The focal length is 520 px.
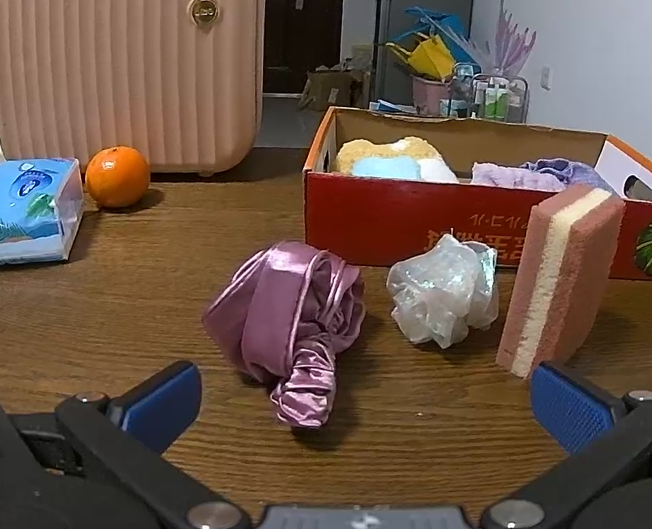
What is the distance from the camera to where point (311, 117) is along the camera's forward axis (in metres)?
3.917

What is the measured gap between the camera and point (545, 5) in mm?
1716

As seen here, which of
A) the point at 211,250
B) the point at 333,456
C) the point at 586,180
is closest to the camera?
the point at 333,456

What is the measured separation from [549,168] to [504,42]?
2.119m

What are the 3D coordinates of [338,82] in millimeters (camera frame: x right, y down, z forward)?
(85, -1480, 4050)

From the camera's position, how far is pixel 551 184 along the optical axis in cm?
38.7

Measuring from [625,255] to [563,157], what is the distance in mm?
225

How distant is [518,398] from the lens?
260 mm

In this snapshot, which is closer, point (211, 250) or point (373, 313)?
point (373, 313)

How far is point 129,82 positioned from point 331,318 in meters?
0.353

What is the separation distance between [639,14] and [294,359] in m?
1.414

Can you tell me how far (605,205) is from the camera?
0.809ft

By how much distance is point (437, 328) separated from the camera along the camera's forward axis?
27.7 centimetres

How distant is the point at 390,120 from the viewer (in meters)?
0.550

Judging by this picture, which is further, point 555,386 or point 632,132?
point 632,132

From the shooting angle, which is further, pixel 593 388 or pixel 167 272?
pixel 167 272

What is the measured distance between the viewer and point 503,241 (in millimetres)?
362

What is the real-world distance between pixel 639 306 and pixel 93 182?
1.556 feet

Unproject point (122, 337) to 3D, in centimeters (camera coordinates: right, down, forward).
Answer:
(-12.6, 4.5, 30.1)

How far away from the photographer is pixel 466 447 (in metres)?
0.232

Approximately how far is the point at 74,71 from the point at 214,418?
0.404m

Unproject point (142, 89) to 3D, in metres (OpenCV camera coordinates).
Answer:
(-0.187, -0.173, 0.477)

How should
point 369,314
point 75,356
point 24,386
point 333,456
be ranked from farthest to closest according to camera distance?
point 369,314 → point 75,356 → point 24,386 → point 333,456
